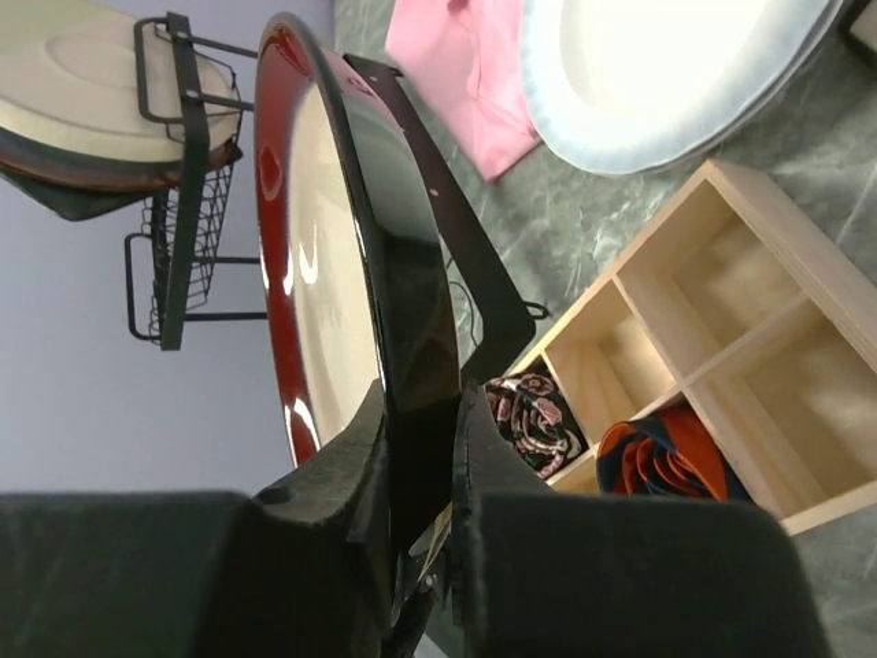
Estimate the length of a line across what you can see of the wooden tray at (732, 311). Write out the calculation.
Real span ≈ 16.0 cm
Edges: (602, 277), (853, 511)
Apparent span = sqrt((853 - 602)^2 + (511 - 277)^2) = 343 px
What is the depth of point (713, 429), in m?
0.258
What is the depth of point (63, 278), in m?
0.685
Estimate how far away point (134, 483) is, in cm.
74.1
